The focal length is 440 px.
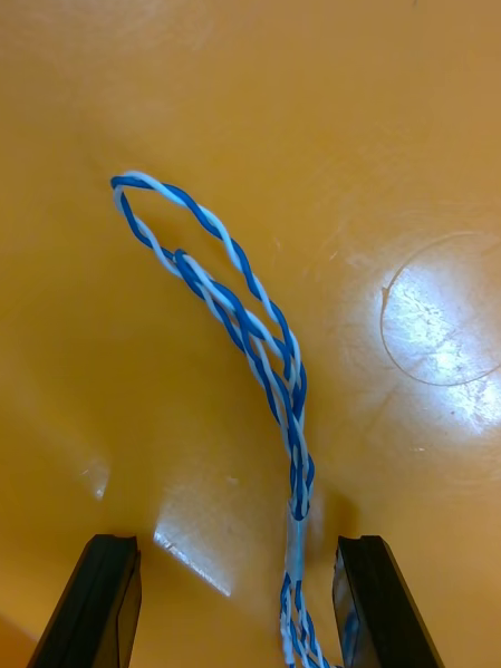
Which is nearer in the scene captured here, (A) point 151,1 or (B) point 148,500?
(A) point 151,1

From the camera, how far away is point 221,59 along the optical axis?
0.242 ft

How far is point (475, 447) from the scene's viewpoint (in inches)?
4.03

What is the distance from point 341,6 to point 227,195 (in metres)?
0.036

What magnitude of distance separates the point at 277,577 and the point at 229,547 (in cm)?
1.6

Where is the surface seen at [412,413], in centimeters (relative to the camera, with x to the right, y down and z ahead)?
(3.6, 1.8, 9.8)

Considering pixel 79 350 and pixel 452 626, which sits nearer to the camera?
pixel 79 350

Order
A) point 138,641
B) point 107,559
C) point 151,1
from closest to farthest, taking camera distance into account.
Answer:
point 151,1, point 107,559, point 138,641

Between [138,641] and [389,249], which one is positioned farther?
[138,641]

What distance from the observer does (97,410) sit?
0.093 metres

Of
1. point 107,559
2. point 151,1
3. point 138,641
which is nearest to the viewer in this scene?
point 151,1

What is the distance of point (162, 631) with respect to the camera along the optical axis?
0.376 ft

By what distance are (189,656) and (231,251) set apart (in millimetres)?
110

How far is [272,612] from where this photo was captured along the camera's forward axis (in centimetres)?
11.5

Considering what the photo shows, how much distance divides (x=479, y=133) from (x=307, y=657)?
5.27 inches

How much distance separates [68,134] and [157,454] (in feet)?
0.218

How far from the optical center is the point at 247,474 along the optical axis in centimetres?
10.1

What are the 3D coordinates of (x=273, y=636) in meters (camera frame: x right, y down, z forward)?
(0.006, 0.082, 0.118)

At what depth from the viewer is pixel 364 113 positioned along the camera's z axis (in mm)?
78

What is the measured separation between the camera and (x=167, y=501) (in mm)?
102

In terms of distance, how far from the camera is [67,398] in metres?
0.092

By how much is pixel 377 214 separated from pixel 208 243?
0.107 ft

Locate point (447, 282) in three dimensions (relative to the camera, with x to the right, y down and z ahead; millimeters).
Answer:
(40, -10, 89)
